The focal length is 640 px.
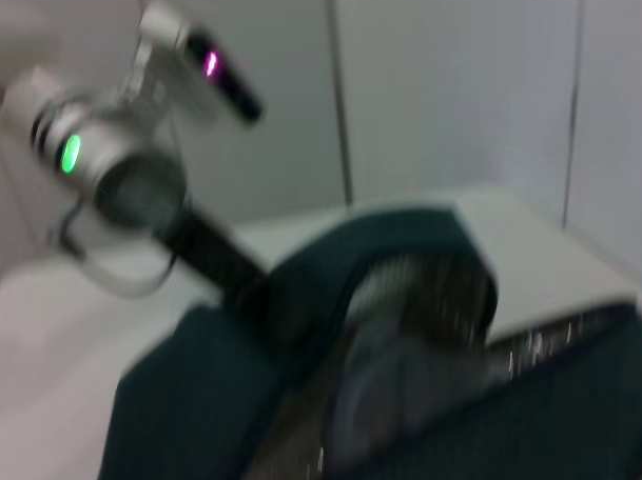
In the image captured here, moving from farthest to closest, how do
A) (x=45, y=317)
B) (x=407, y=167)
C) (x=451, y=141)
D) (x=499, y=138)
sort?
(x=407, y=167) > (x=451, y=141) > (x=499, y=138) > (x=45, y=317)

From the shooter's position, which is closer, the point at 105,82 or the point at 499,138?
the point at 499,138

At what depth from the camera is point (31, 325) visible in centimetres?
62.0

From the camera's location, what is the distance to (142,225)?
39.2 centimetres

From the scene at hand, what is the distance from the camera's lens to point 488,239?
2.195ft

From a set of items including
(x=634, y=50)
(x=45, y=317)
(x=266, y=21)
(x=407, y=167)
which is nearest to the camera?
(x=634, y=50)

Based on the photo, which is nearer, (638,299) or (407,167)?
(638,299)

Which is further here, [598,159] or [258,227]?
[258,227]

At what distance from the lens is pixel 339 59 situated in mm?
1375

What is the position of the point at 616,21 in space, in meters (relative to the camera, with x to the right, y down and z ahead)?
(0.239, -0.177, 0.520)

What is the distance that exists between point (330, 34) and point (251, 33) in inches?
6.69

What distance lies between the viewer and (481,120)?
0.79 metres

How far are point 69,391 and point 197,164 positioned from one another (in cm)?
103.4

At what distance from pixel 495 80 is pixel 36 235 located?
1234 mm

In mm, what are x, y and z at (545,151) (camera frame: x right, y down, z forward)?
(235, -93, 669)

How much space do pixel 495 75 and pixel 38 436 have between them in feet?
1.92

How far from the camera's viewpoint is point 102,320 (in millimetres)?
620

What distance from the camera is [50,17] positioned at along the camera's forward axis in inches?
52.75

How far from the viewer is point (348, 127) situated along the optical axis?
4.697ft

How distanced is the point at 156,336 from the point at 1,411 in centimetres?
13.7

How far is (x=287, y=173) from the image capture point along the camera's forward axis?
60.86 inches

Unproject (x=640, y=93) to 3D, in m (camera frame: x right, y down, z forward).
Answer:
(0.255, -0.118, 0.513)

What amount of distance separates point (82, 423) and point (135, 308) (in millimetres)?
151
